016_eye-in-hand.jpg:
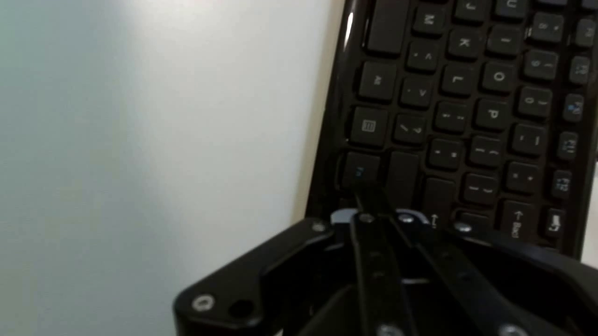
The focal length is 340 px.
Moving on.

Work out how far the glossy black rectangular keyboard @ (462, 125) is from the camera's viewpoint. Approximately 17.1 cm
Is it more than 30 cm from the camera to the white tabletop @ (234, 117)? No
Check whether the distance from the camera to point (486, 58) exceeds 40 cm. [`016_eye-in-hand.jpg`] No
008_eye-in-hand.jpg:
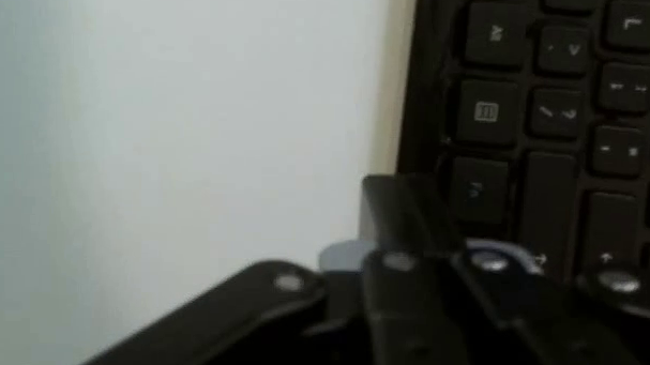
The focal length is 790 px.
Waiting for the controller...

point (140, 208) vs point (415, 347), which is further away Point (140, 208)
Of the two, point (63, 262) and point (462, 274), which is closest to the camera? Point (462, 274)
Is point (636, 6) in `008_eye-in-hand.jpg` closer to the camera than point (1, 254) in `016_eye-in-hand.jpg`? No
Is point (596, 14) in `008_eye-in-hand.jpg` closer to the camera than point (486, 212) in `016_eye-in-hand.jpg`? No
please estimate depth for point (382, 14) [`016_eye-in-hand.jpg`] Approximately 17.7 cm
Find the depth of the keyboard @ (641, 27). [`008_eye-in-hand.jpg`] Approximately 24.2 cm
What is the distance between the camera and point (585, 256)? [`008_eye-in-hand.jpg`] Approximately 24.3 cm
